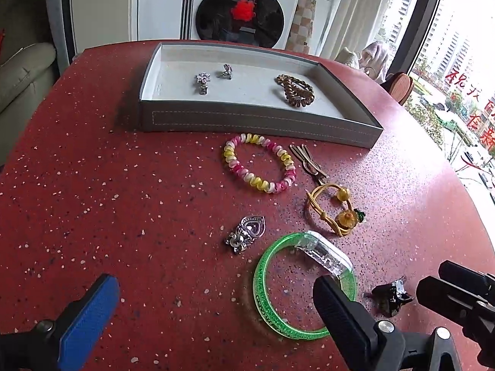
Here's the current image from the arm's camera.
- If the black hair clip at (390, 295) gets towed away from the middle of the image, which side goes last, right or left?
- left
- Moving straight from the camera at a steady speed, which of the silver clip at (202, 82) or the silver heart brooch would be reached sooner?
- the silver heart brooch
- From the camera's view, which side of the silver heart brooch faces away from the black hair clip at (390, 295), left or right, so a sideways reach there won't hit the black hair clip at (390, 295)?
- left
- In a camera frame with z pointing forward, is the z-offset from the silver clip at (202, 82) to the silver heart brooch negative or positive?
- negative
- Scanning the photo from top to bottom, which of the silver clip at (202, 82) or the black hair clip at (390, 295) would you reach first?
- the silver clip
